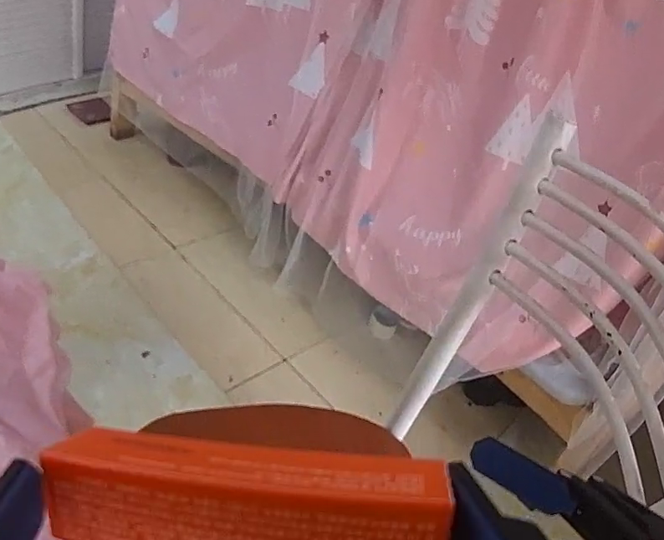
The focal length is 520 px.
what is distance of the orange box at (244, 519) to the camera
Report lengths in millimetres. Reply in plain English. Answer: The camera is separated from the orange box at (244, 519) by 92 mm.
what is distance of the spot at (573, 396) to the camera
Report lengths in millimetres. Reply in plain English. Answer: The camera is separated from the spot at (573, 396) by 923 mm.
what is distance of the spot at (79, 65) to the camera
Report lengths in millimetres. Reply in plain English. Answer: The camera is separated from the spot at (79, 65) by 2157 mm.
what is distance of the spot at (27, 62) to the camera
Report lengths in millimetres. Reply in plain English. Answer: The camera is separated from the spot at (27, 62) by 1943 mm.
what is distance of the spot at (545, 403) to the camera
Report lengths in millimetres. Reply in plain English. Answer: The camera is separated from the spot at (545, 403) by 999 mm.
what is distance of the spot at (277, 237) to the camera
Report lengths in millimetres. Reply in plain English. Answer: The camera is separated from the spot at (277, 237) by 1404 mm.
